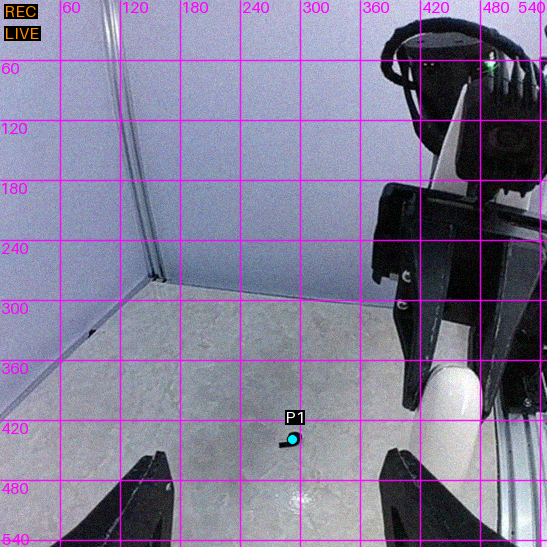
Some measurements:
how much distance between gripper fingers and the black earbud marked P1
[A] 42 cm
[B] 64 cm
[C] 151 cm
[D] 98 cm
[A]
